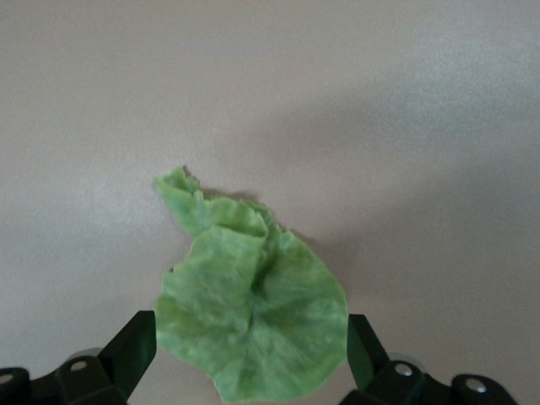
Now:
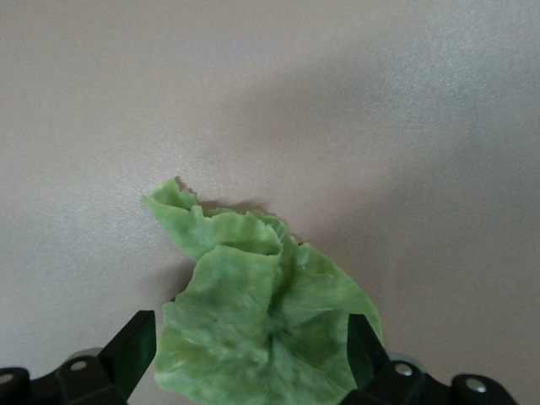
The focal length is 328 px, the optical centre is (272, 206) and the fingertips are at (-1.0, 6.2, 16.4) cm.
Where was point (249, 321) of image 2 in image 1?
[234, 292]
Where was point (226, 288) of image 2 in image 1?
[217, 262]
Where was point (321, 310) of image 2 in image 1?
[297, 289]
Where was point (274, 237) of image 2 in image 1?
[262, 223]
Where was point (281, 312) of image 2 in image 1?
[262, 288]
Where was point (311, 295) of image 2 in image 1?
[289, 275]
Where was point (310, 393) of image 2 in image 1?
[282, 361]
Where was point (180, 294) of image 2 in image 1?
[178, 266]
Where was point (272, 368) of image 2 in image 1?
[251, 336]
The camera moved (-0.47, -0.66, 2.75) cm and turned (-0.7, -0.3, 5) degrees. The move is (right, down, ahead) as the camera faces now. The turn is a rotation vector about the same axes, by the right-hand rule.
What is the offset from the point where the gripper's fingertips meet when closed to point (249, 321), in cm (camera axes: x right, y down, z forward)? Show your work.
In image 1: (234, 292)
Lens distortion: small
Without the rotation = (234, 292) rotated by (0.7, 0.3, -5) degrees = (243, 291)
Parallax in y = 291 - 321 = -30 px
Pixels from centre = 291 - 206 = 85 px
Depth = (focal length * move down - pixels from centre * move ahead) / parallax = (328 * (-0.66) - 85 * 2.75) / (-30) = (-216.48 - 233.75) / (-30) = -450.23 / (-30) = 15.0 cm
Right of the camera = (x - centre x) * depth / focal length = (249 - 272) * 15.0 / 328 = -1.1 cm
Down from the camera = (y - centre y) * depth / focal length = (321 - 206) * 15.0 / 328 = 5.3 cm
Offset = (right, down, depth) - fingertips = (-1.1, 5.3, 15.0) - (-1.0, 6.2, 16.4) = (-0.1, -0.9, -1.4) cm
If I closed now, would that point be between the fingertips? maybe
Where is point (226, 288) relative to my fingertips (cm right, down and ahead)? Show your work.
In image 1: (217, 262)
Lens distortion: small
Without the rotation = (217, 262) rotated by (0.7, 0.3, -5) degrees = (224, 262)
Parallax in y = 262 - 288 = -26 px
Pixels from centre = 262 - 206 = 56 px
Depth = (focal length * move down - pixels from centre * move ahead) / parallax = (328 * (-0.66) - 56 * 2.75) / (-26) = (-216.48 - 154) / (-26) = -370.48 / (-26) = 14.2 cm
Right of the camera = (x - centre x) * depth / focal length = (226 - 272) * 14.2 / 328 = -2.0 cm
Down from the camera = (y - centre y) * depth / focal length = (288 - 206) * 14.2 / 328 = 3.5 cm
Offset = (right, down, depth) - fingertips = (-2.0, 3.5, 14.2) - (-1.0, 6.2, 16.4) = (-1.0, -2.7, -2.2) cm
If I closed now, would that point be between the fingertips? no
